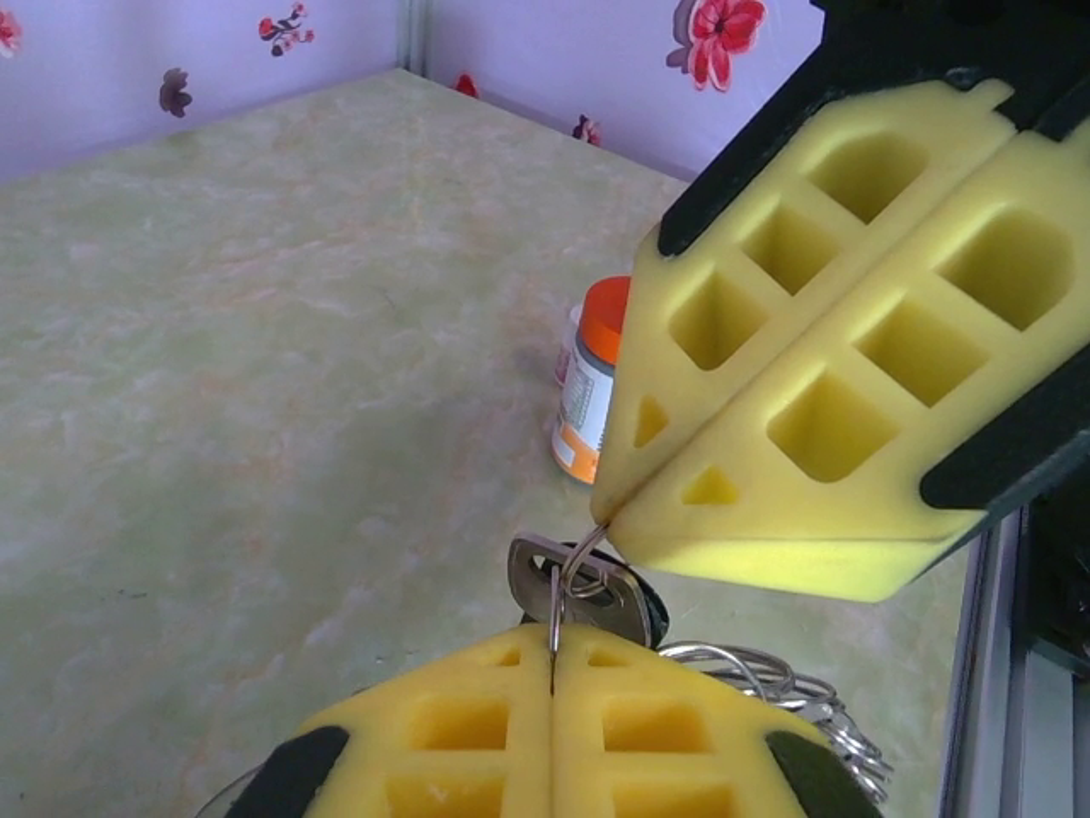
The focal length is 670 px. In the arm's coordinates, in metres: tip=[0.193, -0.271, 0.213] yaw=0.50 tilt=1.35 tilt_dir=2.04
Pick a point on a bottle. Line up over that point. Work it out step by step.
Bottle: at (588, 384)
Spot straight below the gripper: (552, 617)
Error right in the image ≈ 0.034 m
Error up in the image ≈ 0.201 m
Image right, in the arm's axes = (cos(yaw), sin(yaw)) = (cos(0.50), sin(0.50)) = (0.878, 0.479)
Image up, in the arm's axes = (-sin(yaw), cos(yaw)) = (-0.479, 0.878)
Move = error right × image right + error up × image up = 0.034 × (0.878, 0.479) + 0.201 × (-0.479, 0.878) = (-0.066, 0.193) m
New position = tip + move = (0.193, -0.271) + (-0.066, 0.193) = (0.127, -0.078) m
Distance to move = √((-0.066)² + 0.193²) = 0.204 m
Lined up before the move (within 0.02 m)? 0.204 ≥ 0.02, so no
